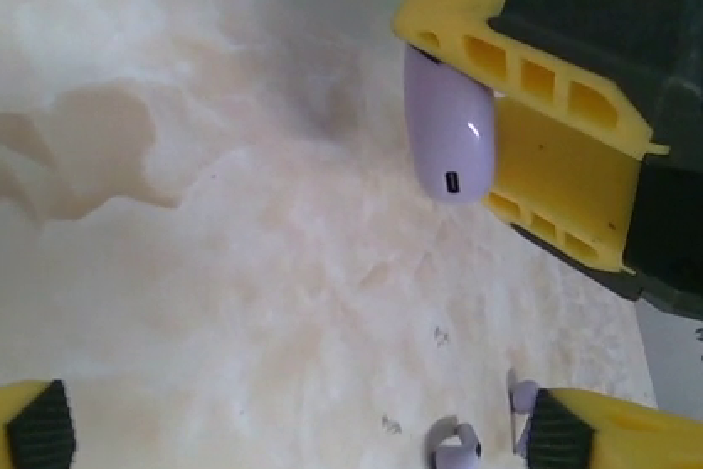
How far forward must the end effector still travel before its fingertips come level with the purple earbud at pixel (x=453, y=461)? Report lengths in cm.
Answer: About 8cm.
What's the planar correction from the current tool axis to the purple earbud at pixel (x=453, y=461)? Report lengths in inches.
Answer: It's 2in to the right and 4in down in the gripper's frame.
